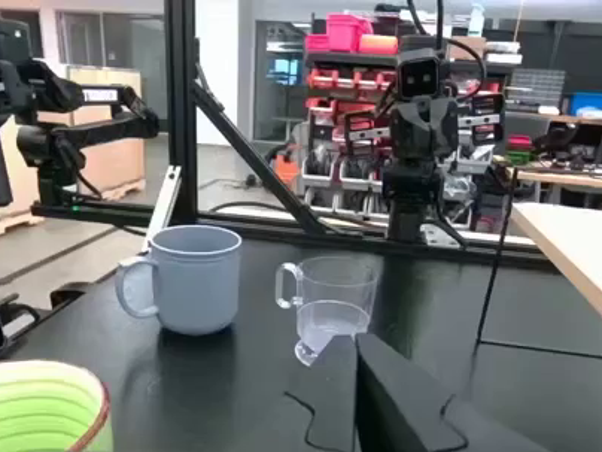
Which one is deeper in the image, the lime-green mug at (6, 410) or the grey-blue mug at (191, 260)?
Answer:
grey-blue mug
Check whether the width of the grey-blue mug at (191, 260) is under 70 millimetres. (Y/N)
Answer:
N
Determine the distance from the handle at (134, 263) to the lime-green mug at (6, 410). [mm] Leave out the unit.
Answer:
243
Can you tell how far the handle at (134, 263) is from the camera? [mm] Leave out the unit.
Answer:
457
